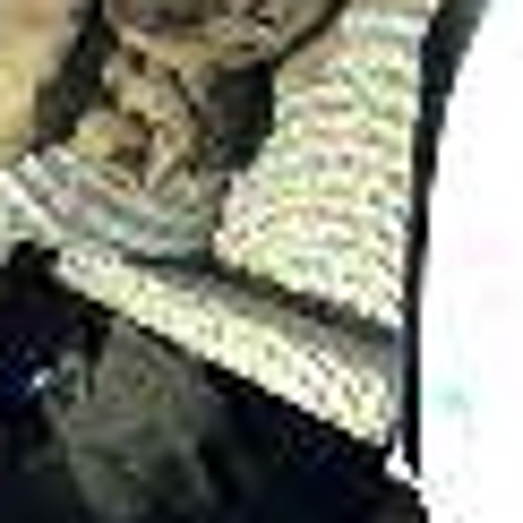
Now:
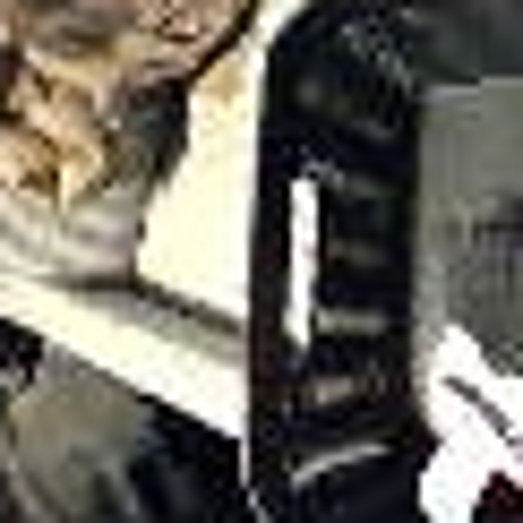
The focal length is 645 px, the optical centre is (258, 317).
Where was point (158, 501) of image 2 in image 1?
[227, 483]
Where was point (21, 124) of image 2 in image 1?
[113, 100]
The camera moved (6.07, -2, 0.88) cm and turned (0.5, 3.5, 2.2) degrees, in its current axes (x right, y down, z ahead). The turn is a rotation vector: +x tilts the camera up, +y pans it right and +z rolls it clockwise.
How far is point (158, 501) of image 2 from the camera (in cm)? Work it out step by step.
In image 1: (227, 483)
Lens distortion: small
Corrected for the turn = (227, 483) rotated by (-0.5, -3.5, -2.2) degrees = (194, 492)
Parallax in x = 194 − 158 = 36 px
Pixels from centre = 194 − 258 = -64 px
Depth = (focal length × move right − pixels from centre × move ahead) ÷ parallax = (645 × 6.07 − (-64) × 0.88) ÷ 36 = (3915.15 − (-56.32)) ÷ 36 = 3971.47 ÷ 36 = 110.3 cm
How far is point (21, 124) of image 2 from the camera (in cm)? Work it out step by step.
In image 1: (113, 100)
Lens distortion: too large to triangulate
Depth ≈ 88.6 cm
